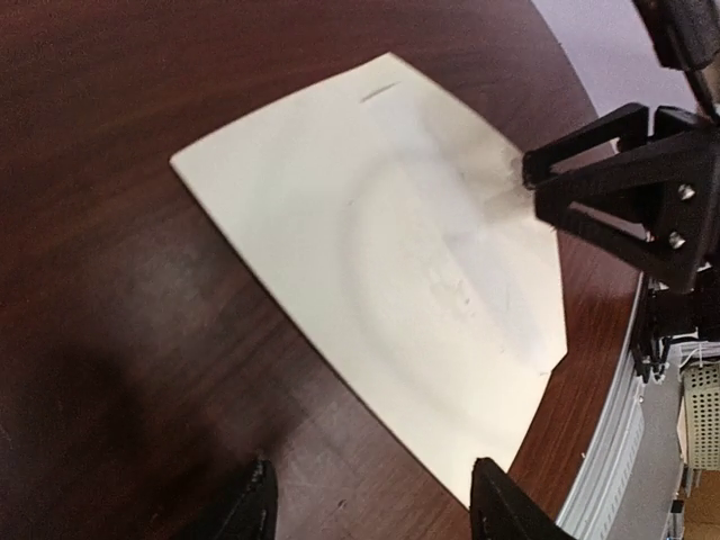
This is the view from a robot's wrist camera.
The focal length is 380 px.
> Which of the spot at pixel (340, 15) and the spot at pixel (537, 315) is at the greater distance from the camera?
Farther: the spot at pixel (537, 315)
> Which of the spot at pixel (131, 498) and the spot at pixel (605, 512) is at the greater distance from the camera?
Farther: the spot at pixel (605, 512)
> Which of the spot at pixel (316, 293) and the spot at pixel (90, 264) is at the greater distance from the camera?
Farther: the spot at pixel (316, 293)
